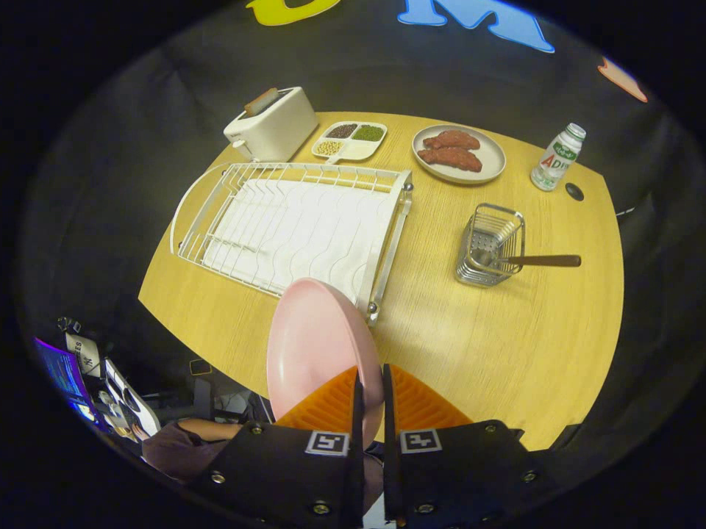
Does the spoon at (529, 260) sit beyond the 0.39 m mark from the camera? Yes or no? no
Judging from the image, how far is the spoon at (529, 260) from the point at (501, 308) in m? Round it. Number only. 0.12
When you look at this picture and think about how far things are from the camera, which would you say is nearer, the point at (229, 248) or the point at (508, 330)? point at (508, 330)
Distance between the point at (211, 385) and the point at (508, 330) please
I need it in m. Round it. Number only. 0.63
Is the point at (498, 173) less than 0.7 m out from the lens? Yes or no? yes
Looking at this photo, is the point at (403, 111) or the point at (211, 385) farther from where the picture was taken? point at (403, 111)
Is the point at (501, 308) farther from the camera than the point at (348, 137)? Yes or no? no
Measure how far the point at (229, 248) and the point at (498, 173) are from each other. I need it in m. Round it. Number only. 0.54
